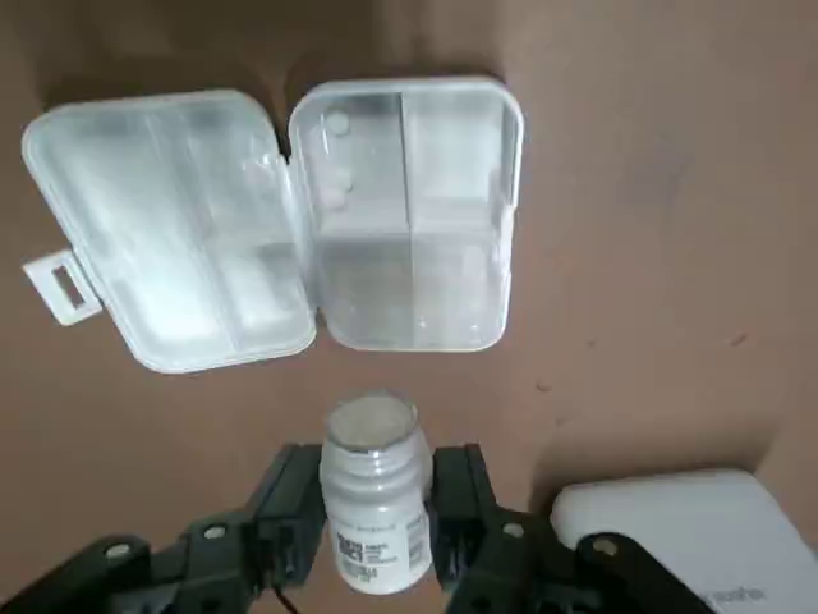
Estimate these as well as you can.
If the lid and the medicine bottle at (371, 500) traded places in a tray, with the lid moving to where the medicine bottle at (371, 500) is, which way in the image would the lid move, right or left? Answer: right
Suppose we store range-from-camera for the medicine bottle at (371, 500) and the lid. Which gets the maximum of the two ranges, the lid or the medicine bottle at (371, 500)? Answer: the lid
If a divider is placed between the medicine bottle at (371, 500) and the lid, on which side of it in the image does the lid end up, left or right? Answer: left
